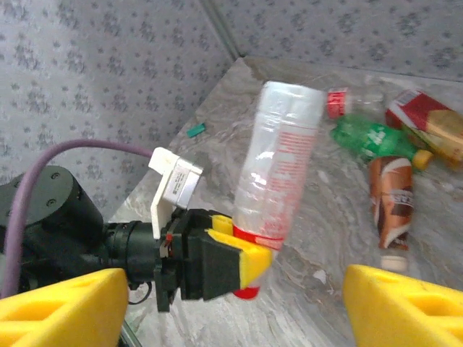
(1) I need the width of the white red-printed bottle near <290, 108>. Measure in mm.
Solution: Close to 52 millimetres.
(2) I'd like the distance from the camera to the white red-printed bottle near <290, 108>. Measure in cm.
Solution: The white red-printed bottle near <290, 108> sits about 22.0 centimetres away.
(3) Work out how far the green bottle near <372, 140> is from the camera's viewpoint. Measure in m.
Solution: That's 0.454 metres.
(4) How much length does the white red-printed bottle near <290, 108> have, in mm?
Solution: It's 137 millimetres long.
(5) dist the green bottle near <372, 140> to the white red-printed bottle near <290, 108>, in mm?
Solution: The distance is about 295 millimetres.
